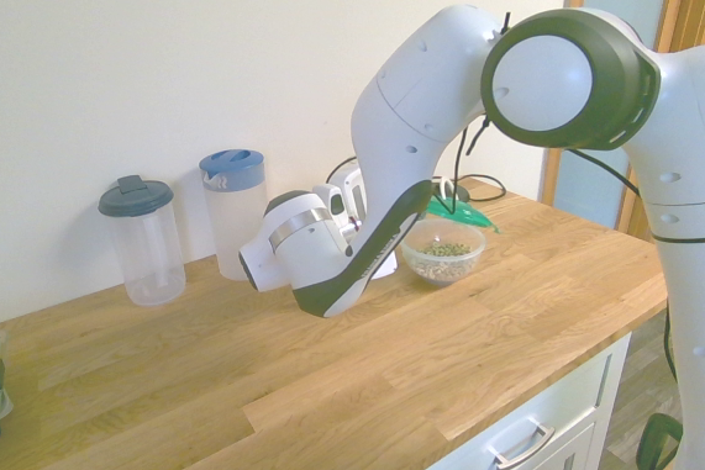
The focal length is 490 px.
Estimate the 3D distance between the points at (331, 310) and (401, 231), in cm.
15.3
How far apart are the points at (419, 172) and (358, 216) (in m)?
0.295
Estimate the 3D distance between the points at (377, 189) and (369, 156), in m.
0.038
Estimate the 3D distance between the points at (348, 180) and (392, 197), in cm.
25.5
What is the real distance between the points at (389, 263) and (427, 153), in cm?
37.7
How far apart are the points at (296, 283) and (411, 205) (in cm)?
20.9
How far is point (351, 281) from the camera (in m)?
0.609
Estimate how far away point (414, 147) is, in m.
0.497
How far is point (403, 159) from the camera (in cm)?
50.7
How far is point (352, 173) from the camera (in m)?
0.788
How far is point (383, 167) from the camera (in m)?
0.517
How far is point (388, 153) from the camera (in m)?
0.507
